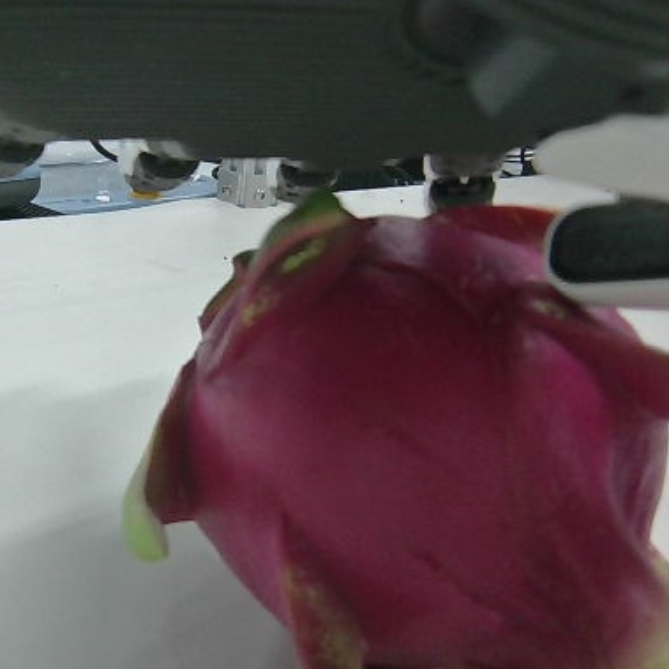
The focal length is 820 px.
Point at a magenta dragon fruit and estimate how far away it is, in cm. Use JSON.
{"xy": [412, 442], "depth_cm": 12.6}
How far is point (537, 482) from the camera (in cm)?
12.1
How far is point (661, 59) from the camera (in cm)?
6.8
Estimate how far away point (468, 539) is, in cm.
12.4
